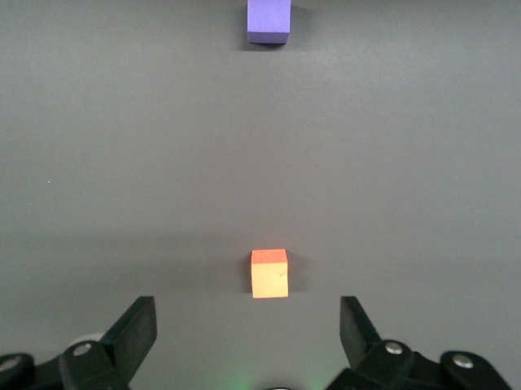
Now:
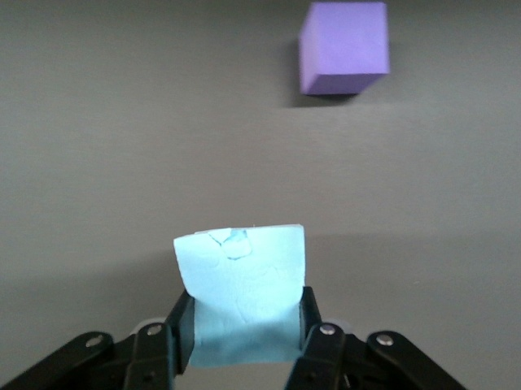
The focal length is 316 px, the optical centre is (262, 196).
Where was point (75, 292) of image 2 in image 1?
[109, 154]
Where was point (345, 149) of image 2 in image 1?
[273, 80]
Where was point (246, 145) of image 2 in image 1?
[211, 73]
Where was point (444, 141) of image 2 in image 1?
[338, 79]
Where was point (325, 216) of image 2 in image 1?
[257, 121]
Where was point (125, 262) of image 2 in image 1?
[138, 139]
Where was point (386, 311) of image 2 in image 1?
[291, 184]
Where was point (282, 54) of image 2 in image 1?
[236, 14]
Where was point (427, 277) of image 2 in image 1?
[319, 165]
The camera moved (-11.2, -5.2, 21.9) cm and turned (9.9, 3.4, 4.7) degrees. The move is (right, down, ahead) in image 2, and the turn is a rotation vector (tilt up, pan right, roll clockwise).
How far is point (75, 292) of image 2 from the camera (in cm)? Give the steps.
Same point in image 1: (109, 154)
Lens distortion: small
With the camera's turn undone = (109, 154) rotated by (-9.9, -3.4, -4.7) degrees = (85, 222)
Shift in y = 222 - 292 = -70 px
Pixels from centre = 222 - 196 = 26 px
Depth = (focal length · move down - pixels from centre · move ahead) / shift = (316 · (-5.2) - 26 · 21.9) / (-70) = (-1643.2 - 569.4) / (-70) = -2212.6 / (-70) = 31.6 cm
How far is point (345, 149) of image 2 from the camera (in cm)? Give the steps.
Same point in image 1: (273, 80)
Lens distortion: small
With the camera's turn undone = (273, 80) rotated by (-9.9, -3.4, -4.7) degrees = (247, 139)
Shift in x = 247 - 345 = -98 px
Pixels from centre = 247 - 262 = -15 px
Depth = (focal length · move right - pixels from centre · move ahead) / shift = (316 · (-11.2) - (-15) · 21.9) / (-98) = (-3539.2 - (-328.5)) / (-98) = -3210.7 / (-98) = 32.8 cm
